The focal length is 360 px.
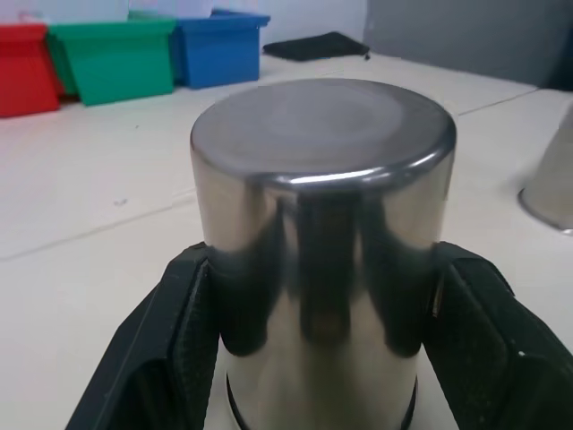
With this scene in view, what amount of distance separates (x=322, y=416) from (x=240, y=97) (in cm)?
7.8

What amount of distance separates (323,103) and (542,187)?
0.205 m

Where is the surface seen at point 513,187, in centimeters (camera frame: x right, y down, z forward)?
(17.3, -2.2, 26.7)

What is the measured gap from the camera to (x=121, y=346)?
0.060 metres

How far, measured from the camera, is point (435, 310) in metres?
0.077

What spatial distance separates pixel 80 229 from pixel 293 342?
0.632 feet

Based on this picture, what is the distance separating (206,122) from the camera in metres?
0.077

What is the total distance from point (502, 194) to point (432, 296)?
0.224 meters

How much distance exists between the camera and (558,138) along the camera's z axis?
0.208 metres

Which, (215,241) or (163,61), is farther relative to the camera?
(163,61)

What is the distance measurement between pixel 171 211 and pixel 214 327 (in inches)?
6.49

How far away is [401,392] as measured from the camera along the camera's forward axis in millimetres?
85

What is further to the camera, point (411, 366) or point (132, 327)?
point (411, 366)

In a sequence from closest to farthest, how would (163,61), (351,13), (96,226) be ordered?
1. (96,226)
2. (163,61)
3. (351,13)

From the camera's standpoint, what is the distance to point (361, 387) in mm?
76

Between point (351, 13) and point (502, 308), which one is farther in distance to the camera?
point (351, 13)

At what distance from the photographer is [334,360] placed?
7.1 centimetres

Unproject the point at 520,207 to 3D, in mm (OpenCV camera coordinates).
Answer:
(163, -6, 243)

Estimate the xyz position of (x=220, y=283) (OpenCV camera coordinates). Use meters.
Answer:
(-0.013, 0.014, 0.072)

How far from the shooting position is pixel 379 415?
0.270ft

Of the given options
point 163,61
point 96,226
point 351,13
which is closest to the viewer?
point 96,226

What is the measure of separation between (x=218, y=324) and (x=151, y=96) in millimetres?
446

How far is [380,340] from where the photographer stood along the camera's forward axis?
0.071m
